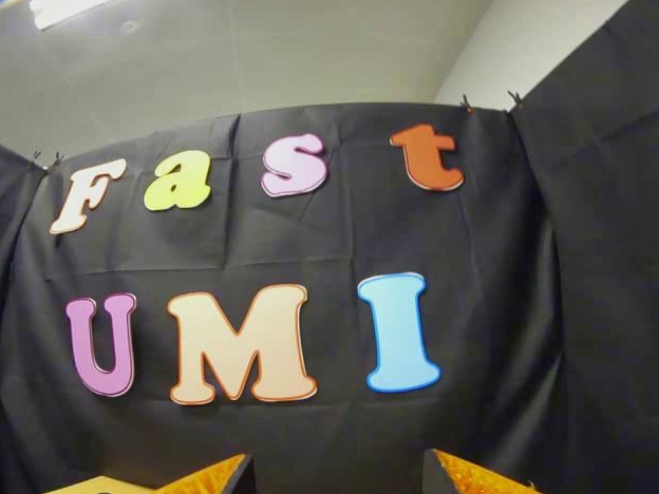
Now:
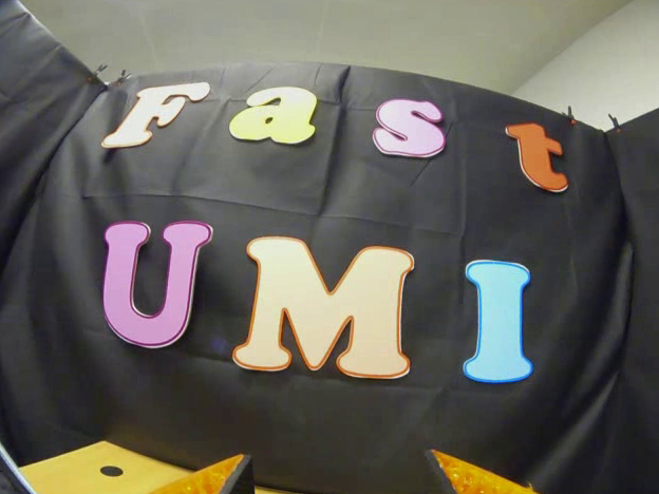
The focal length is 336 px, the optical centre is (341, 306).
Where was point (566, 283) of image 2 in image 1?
[469, 280]
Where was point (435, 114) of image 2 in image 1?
[316, 145]
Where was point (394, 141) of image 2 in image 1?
[280, 183]
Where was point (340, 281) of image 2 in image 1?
[244, 322]
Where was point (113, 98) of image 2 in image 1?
[53, 182]
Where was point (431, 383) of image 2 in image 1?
[340, 399]
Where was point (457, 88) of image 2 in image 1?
[341, 109]
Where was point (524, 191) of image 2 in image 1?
[414, 198]
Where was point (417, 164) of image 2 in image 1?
[303, 199]
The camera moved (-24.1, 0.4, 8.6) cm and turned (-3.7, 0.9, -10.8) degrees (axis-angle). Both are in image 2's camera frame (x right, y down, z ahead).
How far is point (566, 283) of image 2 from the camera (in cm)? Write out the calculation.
Match in image 1: (469, 280)
Lens distortion: too large to triangulate
Depth by eye ~ 71.0 cm
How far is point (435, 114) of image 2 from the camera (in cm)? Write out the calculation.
Match in image 1: (316, 145)
Lens distortion: too large to triangulate
Depth by eye ~ 78.0 cm
